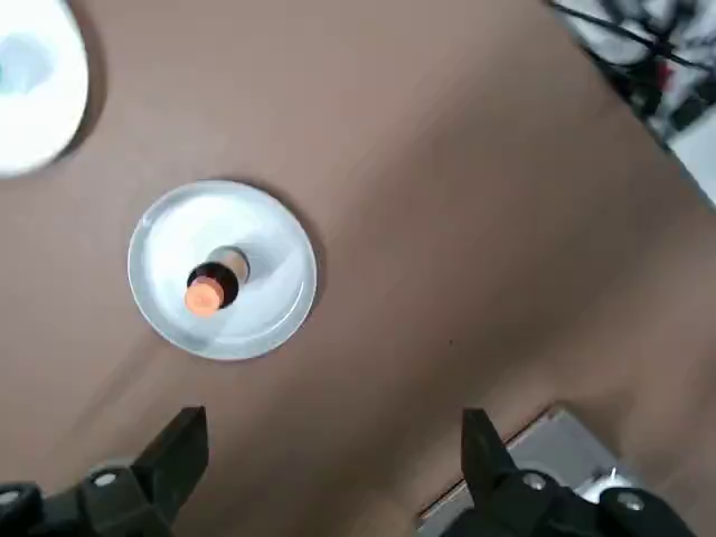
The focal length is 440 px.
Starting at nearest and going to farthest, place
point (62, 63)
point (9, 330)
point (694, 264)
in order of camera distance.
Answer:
point (62, 63) < point (9, 330) < point (694, 264)

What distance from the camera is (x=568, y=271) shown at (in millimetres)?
479

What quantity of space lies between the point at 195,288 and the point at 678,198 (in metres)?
0.50

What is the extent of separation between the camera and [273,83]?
1.309 ft

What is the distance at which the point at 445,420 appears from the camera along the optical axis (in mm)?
525

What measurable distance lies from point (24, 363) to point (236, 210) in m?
0.29

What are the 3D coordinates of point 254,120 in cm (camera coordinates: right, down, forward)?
(-9.9, -14.6, 40.8)

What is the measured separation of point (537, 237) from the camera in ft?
1.52

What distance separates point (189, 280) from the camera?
369 millimetres

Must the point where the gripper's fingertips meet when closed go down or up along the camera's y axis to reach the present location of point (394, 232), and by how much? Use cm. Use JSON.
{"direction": "up", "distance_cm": 9.5}

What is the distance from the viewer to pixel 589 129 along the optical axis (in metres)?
0.43

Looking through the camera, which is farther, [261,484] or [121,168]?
[261,484]

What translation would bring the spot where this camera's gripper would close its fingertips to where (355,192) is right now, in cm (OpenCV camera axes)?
(0.4, -13.3, 27.9)

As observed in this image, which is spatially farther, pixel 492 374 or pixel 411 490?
pixel 411 490

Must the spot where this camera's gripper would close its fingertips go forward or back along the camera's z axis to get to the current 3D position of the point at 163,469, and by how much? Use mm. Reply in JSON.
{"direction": "back", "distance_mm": 46}

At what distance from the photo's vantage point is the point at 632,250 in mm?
476

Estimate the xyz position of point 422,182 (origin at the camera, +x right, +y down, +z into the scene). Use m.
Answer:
(0.063, -0.093, 0.438)

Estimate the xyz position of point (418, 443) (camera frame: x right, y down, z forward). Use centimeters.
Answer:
(7.3, 20.8, 53.2)

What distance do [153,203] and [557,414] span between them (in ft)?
1.65

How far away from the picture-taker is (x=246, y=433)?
0.51 meters

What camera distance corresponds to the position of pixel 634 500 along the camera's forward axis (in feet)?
0.29

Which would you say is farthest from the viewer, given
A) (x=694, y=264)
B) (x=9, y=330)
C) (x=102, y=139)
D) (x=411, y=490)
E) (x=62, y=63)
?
(x=411, y=490)

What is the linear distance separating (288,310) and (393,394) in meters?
0.16

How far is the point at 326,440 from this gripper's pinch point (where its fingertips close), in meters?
0.40

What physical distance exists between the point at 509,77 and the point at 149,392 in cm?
50.2

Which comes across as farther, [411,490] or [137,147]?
[411,490]

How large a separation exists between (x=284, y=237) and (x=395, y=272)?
0.12 m
